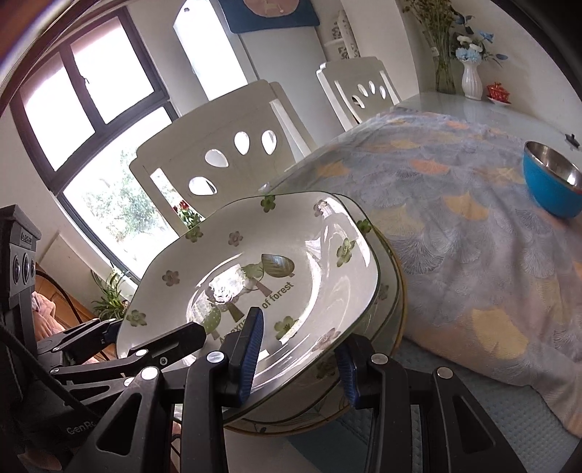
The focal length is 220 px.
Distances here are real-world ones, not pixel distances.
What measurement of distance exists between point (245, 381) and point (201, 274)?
14.4 centimetres

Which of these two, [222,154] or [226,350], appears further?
[222,154]

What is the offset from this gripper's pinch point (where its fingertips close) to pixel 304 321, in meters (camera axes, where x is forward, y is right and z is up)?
(0.007, 0.006, -0.003)

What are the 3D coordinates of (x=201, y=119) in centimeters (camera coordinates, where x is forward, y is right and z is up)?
(34.3, -17.4, 26.3)

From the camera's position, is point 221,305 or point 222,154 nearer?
point 221,305

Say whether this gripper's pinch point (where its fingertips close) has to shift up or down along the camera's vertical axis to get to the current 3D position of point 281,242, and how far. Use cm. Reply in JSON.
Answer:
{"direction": "up", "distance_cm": 4.9}

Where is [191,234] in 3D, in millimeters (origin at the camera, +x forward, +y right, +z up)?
(201, -98, 22)

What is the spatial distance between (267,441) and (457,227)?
0.245m

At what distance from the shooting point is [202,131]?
0.353 meters

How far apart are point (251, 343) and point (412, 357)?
10.9 cm

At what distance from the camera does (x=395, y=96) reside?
0.600 meters

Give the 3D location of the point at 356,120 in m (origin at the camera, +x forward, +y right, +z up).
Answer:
(0.533, 0.182, 0.389)

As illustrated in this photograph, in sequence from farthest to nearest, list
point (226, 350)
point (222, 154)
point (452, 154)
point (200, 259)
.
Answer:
point (222, 154), point (452, 154), point (200, 259), point (226, 350)

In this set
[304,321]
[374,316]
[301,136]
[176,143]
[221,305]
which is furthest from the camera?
[301,136]

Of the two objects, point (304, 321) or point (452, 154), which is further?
point (452, 154)

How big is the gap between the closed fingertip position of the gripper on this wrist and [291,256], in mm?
59

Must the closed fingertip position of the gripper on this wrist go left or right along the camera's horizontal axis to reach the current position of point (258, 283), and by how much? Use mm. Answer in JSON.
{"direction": "left", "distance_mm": 27}

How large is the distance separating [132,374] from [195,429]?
6.1 cm

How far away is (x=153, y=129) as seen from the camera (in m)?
1.115

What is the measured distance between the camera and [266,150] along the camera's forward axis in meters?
0.443

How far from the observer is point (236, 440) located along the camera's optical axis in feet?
0.401

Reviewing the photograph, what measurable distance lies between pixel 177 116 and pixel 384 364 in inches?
66.23

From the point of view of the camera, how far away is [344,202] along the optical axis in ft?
0.504

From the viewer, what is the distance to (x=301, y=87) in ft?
2.934

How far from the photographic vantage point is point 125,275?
53.73 inches

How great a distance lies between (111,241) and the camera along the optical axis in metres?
1.245

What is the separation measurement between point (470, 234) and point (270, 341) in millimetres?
200
